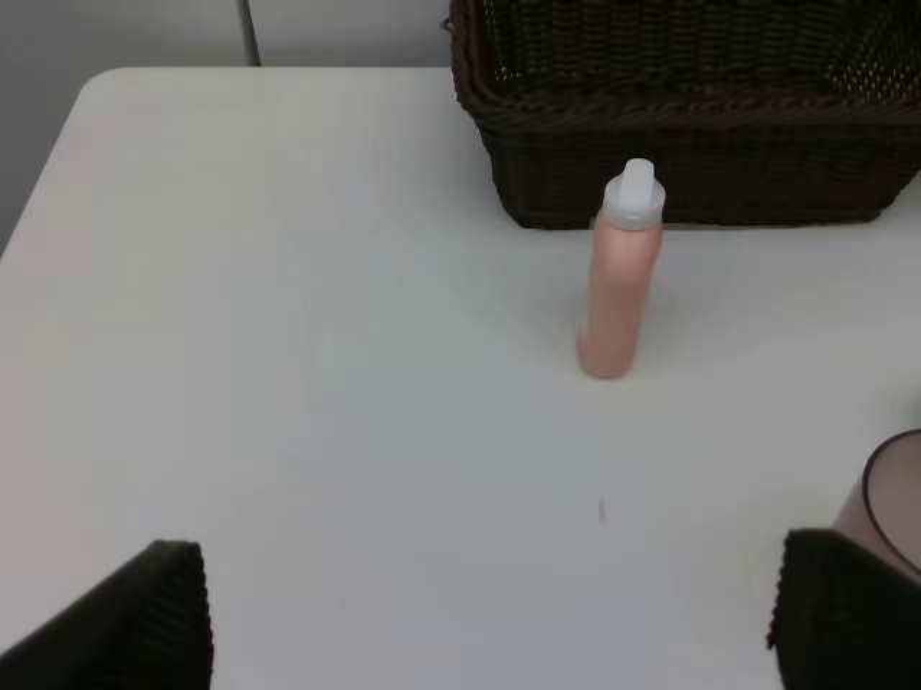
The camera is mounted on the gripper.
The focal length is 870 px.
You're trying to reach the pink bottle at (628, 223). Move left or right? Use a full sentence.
To bring the tool in line with the pink bottle at (628, 223), nudge it right.

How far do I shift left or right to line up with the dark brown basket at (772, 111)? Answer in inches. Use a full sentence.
The lateral offset of the dark brown basket from the gripper fingertips is 6.1 in to the right.

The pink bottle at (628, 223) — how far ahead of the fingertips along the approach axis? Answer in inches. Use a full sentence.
In the gripper's forward direction, the gap from the tips to the pink bottle at (628, 223) measures 11.1 in.

